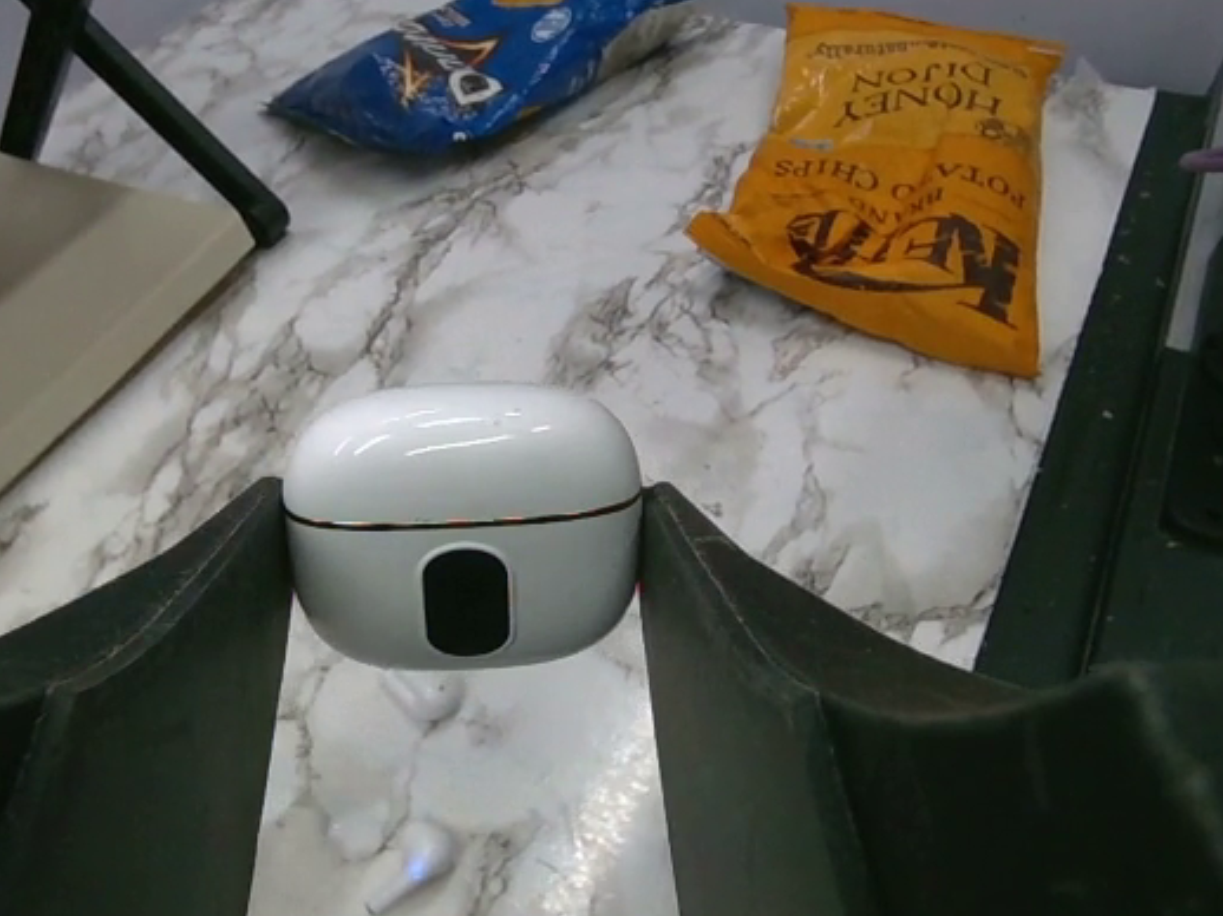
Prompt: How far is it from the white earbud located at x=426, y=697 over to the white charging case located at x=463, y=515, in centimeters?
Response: Approx. 23.2 centimeters

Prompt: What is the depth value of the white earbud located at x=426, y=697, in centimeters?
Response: Approx. 33.9 centimeters

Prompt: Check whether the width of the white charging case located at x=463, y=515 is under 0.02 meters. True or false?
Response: False

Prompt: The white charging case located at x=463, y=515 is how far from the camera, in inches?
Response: Approx. 5.0 inches

